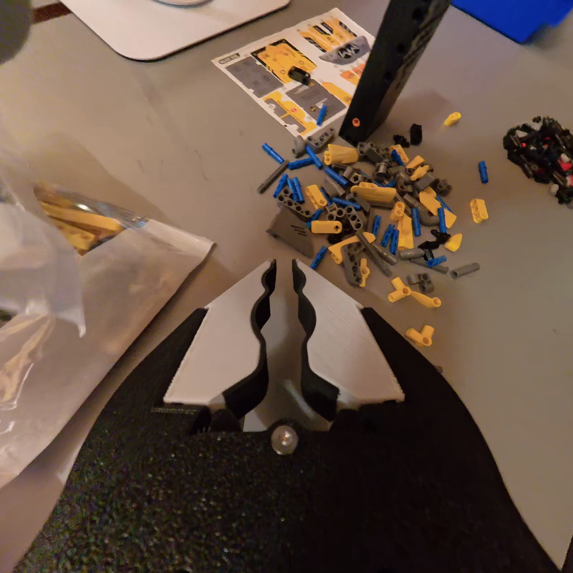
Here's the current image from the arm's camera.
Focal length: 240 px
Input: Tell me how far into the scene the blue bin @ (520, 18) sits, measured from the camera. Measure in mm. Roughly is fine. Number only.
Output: 315
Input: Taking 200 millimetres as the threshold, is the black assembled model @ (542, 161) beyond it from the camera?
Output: yep
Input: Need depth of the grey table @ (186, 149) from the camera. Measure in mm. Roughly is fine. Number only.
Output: 204
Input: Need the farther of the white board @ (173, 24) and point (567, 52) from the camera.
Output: point (567, 52)
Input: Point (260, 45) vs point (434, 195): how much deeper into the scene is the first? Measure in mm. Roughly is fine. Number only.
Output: 44
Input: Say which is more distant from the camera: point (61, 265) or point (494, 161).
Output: point (494, 161)
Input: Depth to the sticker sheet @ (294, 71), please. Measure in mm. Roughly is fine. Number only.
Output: 243
